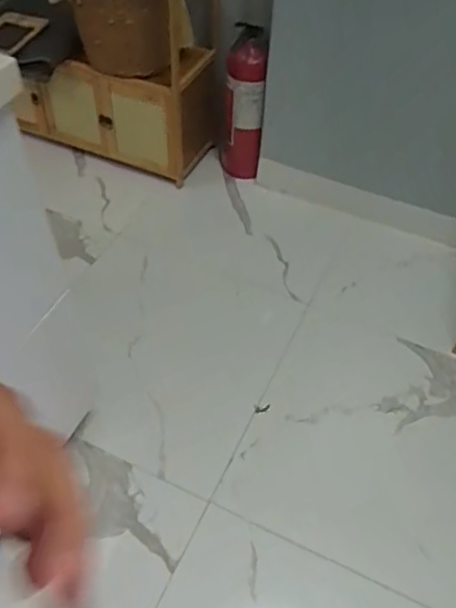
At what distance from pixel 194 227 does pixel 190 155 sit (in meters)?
0.26

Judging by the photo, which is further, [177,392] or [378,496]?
[177,392]

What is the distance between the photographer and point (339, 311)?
5.092ft

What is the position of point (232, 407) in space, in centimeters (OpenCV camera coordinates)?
(1.1, 24.1, 136.4)

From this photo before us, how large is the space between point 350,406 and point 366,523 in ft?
0.84

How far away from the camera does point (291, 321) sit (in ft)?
5.03

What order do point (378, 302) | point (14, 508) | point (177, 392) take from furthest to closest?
1. point (378, 302)
2. point (177, 392)
3. point (14, 508)

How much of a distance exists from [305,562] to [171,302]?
0.71 metres

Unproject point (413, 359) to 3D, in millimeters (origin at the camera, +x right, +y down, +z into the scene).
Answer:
(458, 136, 1453)

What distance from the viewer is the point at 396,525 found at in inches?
47.25

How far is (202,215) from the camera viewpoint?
65.89 inches

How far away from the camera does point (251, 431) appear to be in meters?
1.32

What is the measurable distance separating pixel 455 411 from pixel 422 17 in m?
1.01

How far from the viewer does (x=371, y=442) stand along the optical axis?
50.93 inches

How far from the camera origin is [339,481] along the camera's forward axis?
4.089 ft

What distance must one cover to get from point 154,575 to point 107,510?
15.6 centimetres

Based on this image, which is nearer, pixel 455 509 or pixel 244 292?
pixel 455 509

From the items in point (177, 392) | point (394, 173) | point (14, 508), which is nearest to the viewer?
point (14, 508)

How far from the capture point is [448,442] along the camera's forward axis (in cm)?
130.7

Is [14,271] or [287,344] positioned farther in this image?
[287,344]

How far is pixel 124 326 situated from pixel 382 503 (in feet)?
2.46

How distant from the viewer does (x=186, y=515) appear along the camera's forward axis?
1207 mm

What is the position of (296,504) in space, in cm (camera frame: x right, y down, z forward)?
(14.4, 42.0, 123.0)
